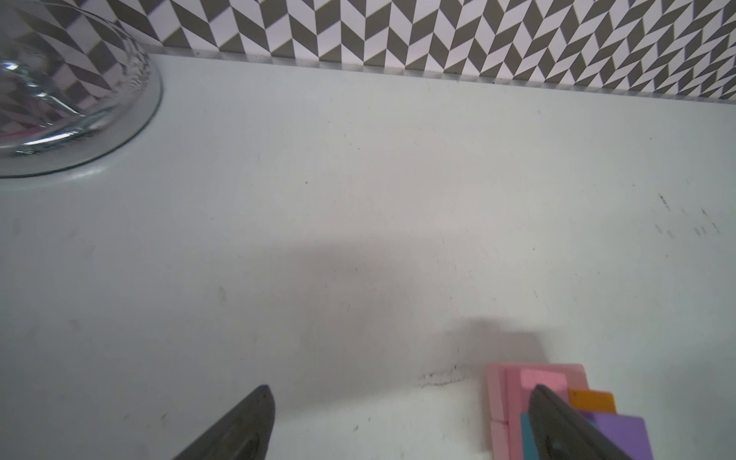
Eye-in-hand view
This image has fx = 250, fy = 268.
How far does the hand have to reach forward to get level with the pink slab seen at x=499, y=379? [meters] 0.044 m along the approach axis.
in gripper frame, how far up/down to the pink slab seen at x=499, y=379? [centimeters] Shift 4.6 cm down.
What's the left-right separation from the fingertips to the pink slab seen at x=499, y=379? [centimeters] Should be 6.3 cm right.
